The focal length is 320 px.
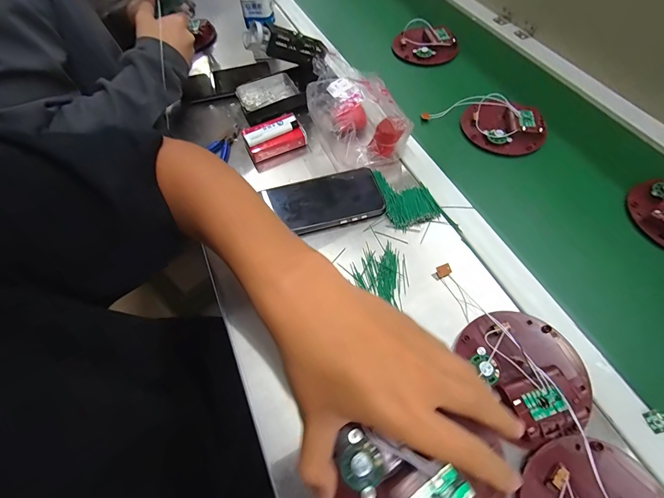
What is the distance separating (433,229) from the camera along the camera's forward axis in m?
0.403

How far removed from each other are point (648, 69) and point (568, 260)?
101.0 cm

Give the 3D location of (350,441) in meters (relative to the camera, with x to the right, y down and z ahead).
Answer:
(0.013, 0.137, 0.226)

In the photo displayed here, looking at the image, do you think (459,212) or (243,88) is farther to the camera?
(243,88)

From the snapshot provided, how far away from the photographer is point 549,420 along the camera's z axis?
27.5 centimetres

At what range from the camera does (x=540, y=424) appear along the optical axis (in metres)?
0.274

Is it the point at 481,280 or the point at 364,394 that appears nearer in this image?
the point at 364,394

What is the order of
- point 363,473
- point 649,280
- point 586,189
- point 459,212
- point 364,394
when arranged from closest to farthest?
1. point 364,394
2. point 363,473
3. point 459,212
4. point 649,280
5. point 586,189

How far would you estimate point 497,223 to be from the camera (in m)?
0.569

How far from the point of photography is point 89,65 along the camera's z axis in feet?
1.653

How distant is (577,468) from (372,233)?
0.292 meters

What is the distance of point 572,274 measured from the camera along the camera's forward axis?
510 mm

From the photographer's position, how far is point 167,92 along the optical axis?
18.84 inches

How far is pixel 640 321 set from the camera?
17.42 inches

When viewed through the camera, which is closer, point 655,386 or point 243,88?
point 655,386

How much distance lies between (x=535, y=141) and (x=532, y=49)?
0.272 m

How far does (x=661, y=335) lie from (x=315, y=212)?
19.29 inches

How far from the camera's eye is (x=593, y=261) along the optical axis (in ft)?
1.636

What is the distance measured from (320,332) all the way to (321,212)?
0.789 feet

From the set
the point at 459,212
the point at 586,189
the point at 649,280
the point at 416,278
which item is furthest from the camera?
the point at 586,189

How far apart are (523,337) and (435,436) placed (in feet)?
0.637

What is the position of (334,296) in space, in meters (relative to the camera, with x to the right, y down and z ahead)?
(0.001, 0.029, 0.196)

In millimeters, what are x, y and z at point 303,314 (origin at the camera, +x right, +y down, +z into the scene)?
(-17, 39, 192)
